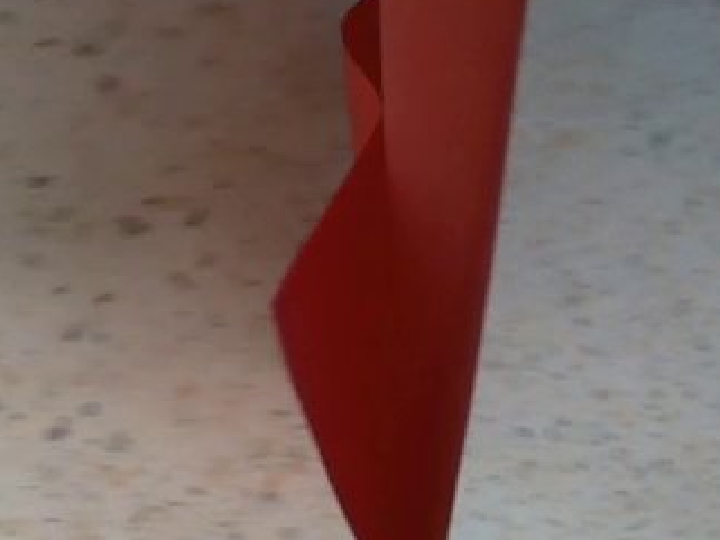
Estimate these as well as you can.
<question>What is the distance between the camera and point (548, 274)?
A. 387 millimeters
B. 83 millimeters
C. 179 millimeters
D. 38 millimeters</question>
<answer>C</answer>
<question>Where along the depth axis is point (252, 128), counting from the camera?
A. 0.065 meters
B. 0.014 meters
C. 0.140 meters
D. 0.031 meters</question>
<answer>C</answer>
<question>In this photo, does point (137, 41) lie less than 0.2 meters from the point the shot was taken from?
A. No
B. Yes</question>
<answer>B</answer>
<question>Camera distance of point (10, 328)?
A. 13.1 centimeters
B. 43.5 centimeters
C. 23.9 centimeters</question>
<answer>A</answer>
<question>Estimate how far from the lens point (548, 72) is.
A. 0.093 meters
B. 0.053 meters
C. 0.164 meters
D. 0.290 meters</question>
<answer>C</answer>
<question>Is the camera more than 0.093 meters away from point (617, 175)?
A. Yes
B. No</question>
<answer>A</answer>
